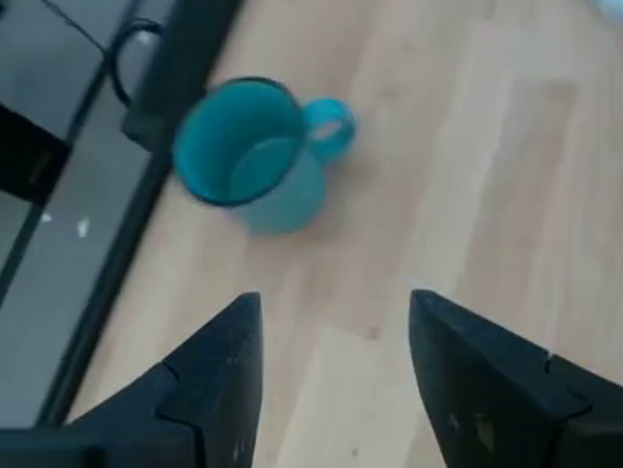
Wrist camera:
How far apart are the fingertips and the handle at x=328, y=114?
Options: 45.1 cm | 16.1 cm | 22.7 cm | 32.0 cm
32.0 cm
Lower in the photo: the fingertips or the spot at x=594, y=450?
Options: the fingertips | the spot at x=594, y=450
the spot at x=594, y=450
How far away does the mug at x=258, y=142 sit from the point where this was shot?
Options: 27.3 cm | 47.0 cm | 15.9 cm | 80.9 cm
47.0 cm
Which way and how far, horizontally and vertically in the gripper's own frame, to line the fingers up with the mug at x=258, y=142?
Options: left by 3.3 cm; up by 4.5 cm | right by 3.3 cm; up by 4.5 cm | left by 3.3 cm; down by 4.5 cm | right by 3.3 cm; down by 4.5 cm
left by 3.3 cm; down by 4.5 cm
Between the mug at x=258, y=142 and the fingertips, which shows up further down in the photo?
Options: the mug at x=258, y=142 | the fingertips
the fingertips
